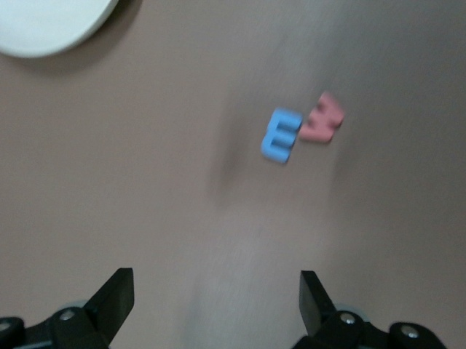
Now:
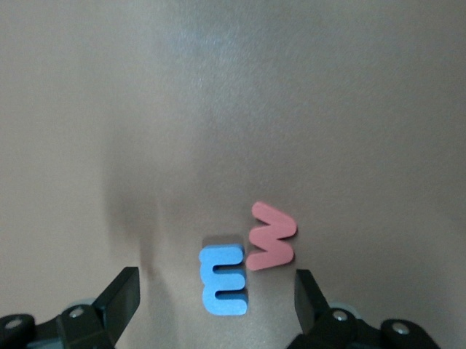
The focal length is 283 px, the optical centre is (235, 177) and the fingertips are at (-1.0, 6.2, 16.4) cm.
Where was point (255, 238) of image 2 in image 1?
[312, 118]
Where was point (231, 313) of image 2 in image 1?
[275, 159]
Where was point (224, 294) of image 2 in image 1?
[277, 145]
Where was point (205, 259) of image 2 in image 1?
[275, 117]
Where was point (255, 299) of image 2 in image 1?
[294, 157]
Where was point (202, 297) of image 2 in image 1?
[262, 141]
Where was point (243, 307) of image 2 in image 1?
[285, 158]
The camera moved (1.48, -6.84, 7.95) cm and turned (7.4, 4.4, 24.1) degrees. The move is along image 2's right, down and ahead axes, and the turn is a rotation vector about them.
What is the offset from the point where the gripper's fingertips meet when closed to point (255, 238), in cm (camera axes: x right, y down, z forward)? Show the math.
Same point in image 1: (312, 118)
Lens distortion: small
Without the rotation = (312, 118) rotated by (-7.4, -4.4, -24.1) degrees = (266, 134)
Shift in y = 134 - 238 = -104 px
Pixels from centre = 134 - 177 = -43 px
Depth = (focal length * move down - pixels from centre * move ahead) / shift = (283 * (-6.84) - (-43) * 7.95) / (-104) = (-1935.72 - (-341.85)) / (-104) = -1593.87 / (-104) = 15.3 cm
Right of the camera = (x - centre x) * depth / focal length = (255 - 235) * 15.3 / 283 = 1.1 cm
Down from the camera = (y - centre y) * depth / focal length = (238 - 177) * 15.3 / 283 = 3.3 cm
From the fingertips = (right, down, depth) - fingertips = (1.1, 3.3, 15.3) - (-1.0, 6.2, 16.4) = (2.1, -2.9, -1.1) cm
Between the fingers? no
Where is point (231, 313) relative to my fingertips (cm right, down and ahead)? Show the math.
Same point in image 1: (275, 159)
Lens distortion: small
Without the rotation = (275, 159) rotated by (-7.4, -4.4, -24.1) degrees = (250, 184)
Shift in y = 184 - 313 = -129 px
Pixels from centre = 184 - 177 = 7 px
Depth = (focal length * move down - pixels from centre * move ahead) / shift = (283 * (-6.84) - 7 * 7.95) / (-129) = (-1935.72 - 55.65) / (-129) = -1991.37 / (-129) = 15.4 cm
Right of the camera = (x - centre x) * depth / focal length = (231 - 235) * 15.4 / 283 = -0.2 cm
Down from the camera = (y - centre y) * depth / focal length = (313 - 177) * 15.4 / 283 = 7.4 cm
From the fingertips = (right, down, depth) - fingertips = (-0.2, 7.4, 15.4) - (-1.0, 6.2, 16.4) = (0.8, 1.2, -1.0) cm
Between the fingers? maybe
